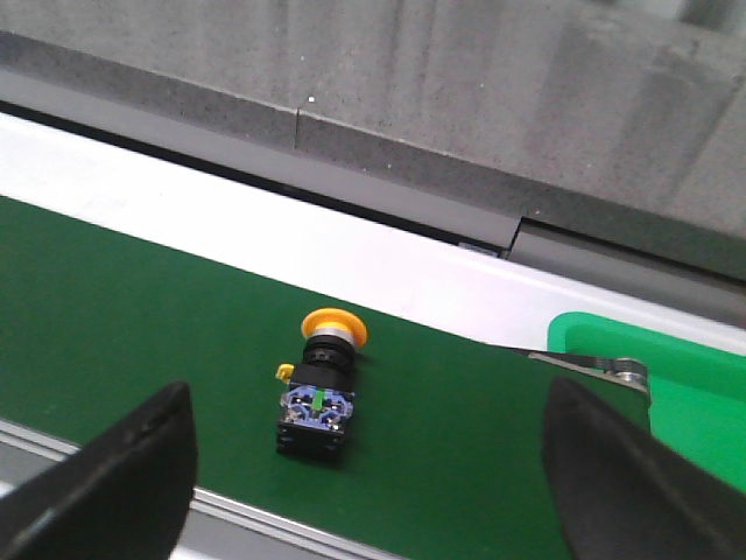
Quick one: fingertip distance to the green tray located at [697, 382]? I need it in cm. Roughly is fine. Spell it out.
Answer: thirty-nine centimetres
